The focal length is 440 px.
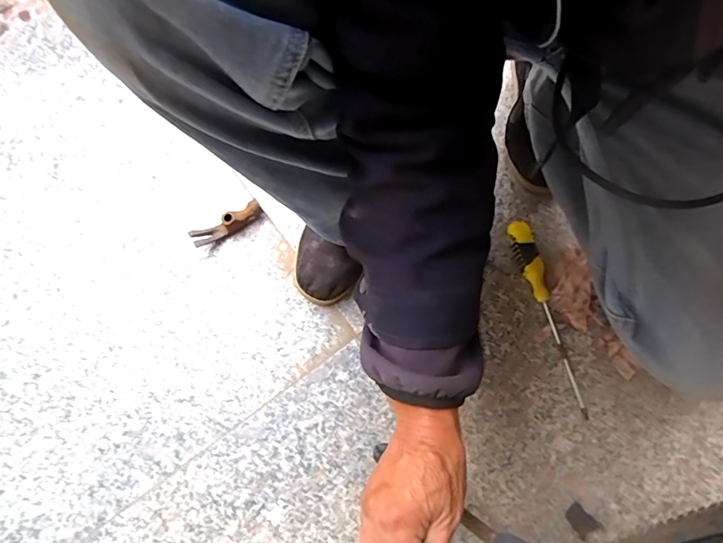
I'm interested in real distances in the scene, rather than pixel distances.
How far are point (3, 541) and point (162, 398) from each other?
22.0cm

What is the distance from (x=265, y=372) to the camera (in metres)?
0.559

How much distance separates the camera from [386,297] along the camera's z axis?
1.060 ft

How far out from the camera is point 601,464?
513 millimetres

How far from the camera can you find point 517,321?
57.1 cm

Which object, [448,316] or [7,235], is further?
[7,235]

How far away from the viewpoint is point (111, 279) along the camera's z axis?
0.609 m

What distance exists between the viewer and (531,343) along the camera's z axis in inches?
21.98

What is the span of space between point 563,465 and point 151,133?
0.724 metres

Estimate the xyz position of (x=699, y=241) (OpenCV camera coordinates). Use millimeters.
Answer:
(271, -24, 355)

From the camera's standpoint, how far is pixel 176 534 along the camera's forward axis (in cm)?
50.0

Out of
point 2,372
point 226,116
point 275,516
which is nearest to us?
point 226,116

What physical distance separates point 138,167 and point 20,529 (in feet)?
1.568

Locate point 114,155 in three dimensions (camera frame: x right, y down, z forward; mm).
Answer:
(-373, -174, 666)

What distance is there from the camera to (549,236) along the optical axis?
0.604 m

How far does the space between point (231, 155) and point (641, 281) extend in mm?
363

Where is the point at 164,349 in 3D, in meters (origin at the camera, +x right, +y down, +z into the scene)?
(-0.254, 0.101, 0.571)

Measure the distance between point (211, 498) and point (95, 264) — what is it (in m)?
0.351

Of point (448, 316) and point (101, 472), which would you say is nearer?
point (448, 316)

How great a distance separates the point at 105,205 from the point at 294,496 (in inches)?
18.89

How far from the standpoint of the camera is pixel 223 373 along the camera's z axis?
55.8 cm

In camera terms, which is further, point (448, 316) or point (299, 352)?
point (299, 352)

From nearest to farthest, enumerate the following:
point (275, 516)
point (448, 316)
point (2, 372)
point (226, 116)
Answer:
point (226, 116) → point (448, 316) → point (275, 516) → point (2, 372)
